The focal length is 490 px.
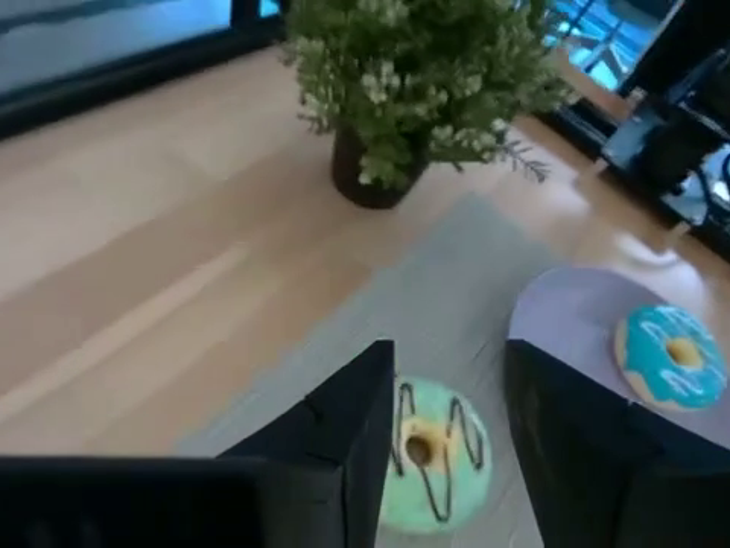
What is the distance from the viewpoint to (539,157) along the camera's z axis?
501 mm

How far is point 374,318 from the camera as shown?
1.086 ft

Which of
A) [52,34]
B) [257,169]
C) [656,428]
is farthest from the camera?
[52,34]

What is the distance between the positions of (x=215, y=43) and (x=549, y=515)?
45.5 cm

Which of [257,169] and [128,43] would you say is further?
[128,43]

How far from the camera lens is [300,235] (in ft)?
1.171

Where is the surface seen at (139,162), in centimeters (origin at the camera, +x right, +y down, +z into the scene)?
(-15.7, -7.8, 35.6)

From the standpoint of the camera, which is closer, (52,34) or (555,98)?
(555,98)

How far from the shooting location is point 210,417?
0.268 m

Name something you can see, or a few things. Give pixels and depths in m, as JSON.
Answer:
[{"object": "green-white donut", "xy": [429, 449], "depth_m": 0.264}]

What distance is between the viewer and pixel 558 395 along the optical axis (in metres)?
0.075

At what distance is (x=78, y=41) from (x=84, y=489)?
2.194m

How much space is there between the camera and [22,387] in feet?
0.833

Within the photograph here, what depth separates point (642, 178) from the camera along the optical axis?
498 millimetres

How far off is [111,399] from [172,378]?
0.030 meters

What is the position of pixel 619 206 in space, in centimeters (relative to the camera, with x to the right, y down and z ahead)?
(26.4, -7.0, 49.0)

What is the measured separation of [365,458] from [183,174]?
0.332m

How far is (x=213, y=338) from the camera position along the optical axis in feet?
0.967
